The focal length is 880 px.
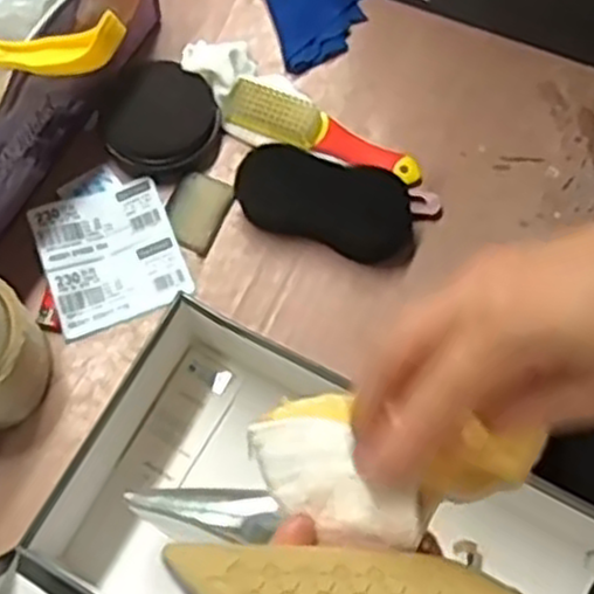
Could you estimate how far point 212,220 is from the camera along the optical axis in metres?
0.658

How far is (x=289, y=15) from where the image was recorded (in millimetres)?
722

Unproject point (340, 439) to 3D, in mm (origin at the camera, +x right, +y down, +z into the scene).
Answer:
(17, 55, 354)

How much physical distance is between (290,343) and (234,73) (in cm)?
21.6

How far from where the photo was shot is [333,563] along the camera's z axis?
33.0 centimetres

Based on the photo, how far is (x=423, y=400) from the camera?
31.9 cm

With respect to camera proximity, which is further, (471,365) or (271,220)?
(271,220)

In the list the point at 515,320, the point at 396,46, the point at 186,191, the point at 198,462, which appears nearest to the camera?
the point at 515,320

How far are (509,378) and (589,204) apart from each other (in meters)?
0.404

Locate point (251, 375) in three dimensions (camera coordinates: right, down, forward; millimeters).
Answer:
(-32, 54, 617)

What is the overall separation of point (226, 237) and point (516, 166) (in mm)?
231

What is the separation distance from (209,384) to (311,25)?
31.4 cm

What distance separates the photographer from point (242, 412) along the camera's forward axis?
0.614 metres

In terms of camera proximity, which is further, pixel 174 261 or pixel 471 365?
pixel 174 261

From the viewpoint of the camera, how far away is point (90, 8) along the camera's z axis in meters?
0.653

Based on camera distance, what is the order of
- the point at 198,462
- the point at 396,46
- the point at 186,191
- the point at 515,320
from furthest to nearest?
1. the point at 396,46
2. the point at 186,191
3. the point at 198,462
4. the point at 515,320

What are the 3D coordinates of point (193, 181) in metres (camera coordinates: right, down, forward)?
(-0.080, -0.089, 0.669)

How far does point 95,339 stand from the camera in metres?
0.631

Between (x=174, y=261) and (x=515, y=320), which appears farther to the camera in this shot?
(x=174, y=261)

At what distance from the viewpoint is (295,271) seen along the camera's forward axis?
0.653 metres

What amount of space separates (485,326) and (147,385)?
1.171 feet

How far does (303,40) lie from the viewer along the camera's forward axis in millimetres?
716

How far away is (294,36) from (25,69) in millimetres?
265
